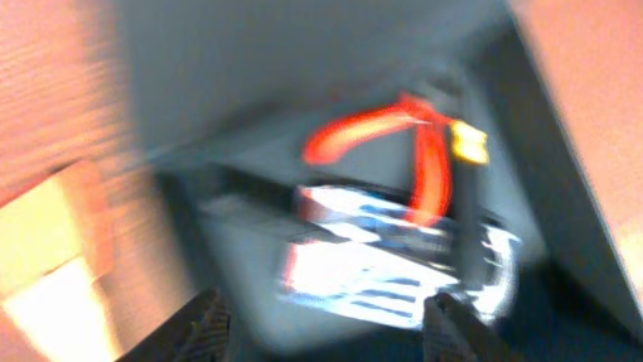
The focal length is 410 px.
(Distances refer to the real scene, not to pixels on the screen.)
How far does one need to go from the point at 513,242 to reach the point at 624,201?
0.08 metres

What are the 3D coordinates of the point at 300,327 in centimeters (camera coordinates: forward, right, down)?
(26.7, -1.3, 9.4)

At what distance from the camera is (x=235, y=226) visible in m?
0.27

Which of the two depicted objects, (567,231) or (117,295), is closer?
(567,231)

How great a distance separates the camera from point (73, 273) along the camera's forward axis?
0.27 meters

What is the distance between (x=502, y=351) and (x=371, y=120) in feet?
0.65

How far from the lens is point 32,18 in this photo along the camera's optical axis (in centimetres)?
27.0

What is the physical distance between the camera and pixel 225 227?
266 millimetres

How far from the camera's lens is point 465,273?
23.5 centimetres

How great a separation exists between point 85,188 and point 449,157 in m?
0.24

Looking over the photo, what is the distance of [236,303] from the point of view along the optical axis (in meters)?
0.26

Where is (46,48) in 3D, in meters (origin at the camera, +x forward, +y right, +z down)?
(0.270, -0.183, -0.088)

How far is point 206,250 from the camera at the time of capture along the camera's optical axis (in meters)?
0.25

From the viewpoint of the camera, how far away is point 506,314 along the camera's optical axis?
0.26 m

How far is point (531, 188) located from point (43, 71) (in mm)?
322

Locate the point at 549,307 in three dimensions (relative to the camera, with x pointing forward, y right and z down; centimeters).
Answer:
(25.7, 14.4, 8.0)

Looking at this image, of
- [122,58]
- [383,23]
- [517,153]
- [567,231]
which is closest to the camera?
[383,23]

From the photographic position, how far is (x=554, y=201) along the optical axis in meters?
0.22

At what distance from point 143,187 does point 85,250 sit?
0.187ft

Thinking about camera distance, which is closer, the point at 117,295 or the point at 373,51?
the point at 373,51

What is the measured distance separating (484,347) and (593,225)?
163 mm

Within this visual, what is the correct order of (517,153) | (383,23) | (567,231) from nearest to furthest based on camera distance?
(383,23), (567,231), (517,153)

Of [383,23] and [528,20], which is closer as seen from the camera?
[383,23]
